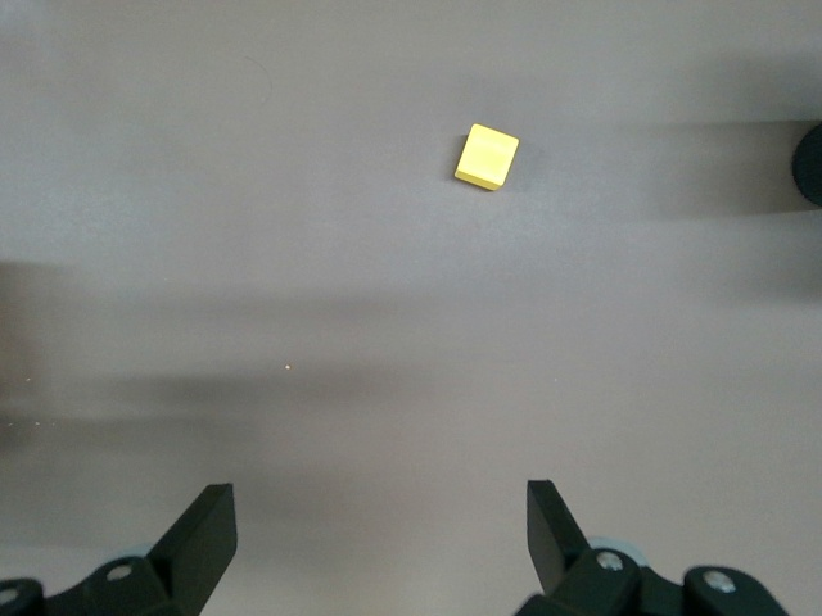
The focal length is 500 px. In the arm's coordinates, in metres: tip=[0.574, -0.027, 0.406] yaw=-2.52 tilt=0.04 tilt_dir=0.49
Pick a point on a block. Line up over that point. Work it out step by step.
Block: pixel (488, 158)
Going straight down, the gripper lands at: (415, 321)
Gap right in the image ≈ 0.078 m
Gap up in the image ≈ 0.174 m
Image right, in the arm's axes = (cos(yaw), sin(yaw)) = (cos(-2.52), sin(-2.52)) = (-0.813, -0.582)
Image up, in the arm's axes = (-sin(yaw), cos(yaw)) = (0.582, -0.813)
Move = gap right * image right + gap up * image up = 0.078 * (-0.813, -0.582) + 0.174 * (0.582, -0.813) = (0.038, -0.187) m
New position = tip + move = (0.574, -0.027) + (0.038, -0.187) = (0.612, -0.214) m
Distance to move = sqrt(0.038^2 + (-0.187)^2) = 0.191 m
Lined up to begin with (within 0.02 m)? 0.191 >= 0.02, so no
